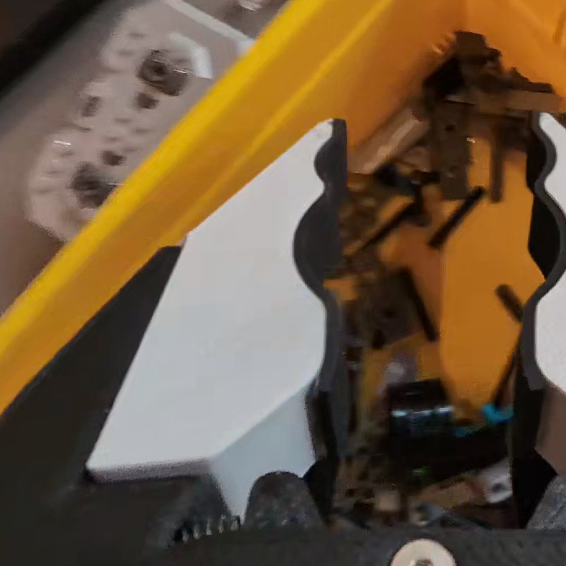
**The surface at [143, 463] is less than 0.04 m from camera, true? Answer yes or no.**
No

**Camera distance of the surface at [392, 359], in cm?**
23.3 cm

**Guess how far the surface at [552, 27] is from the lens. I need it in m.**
0.156 m

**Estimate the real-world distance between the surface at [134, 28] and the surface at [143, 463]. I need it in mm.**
201 mm

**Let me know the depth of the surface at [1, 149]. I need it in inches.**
11.6 in

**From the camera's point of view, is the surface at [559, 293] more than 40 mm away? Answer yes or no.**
Yes

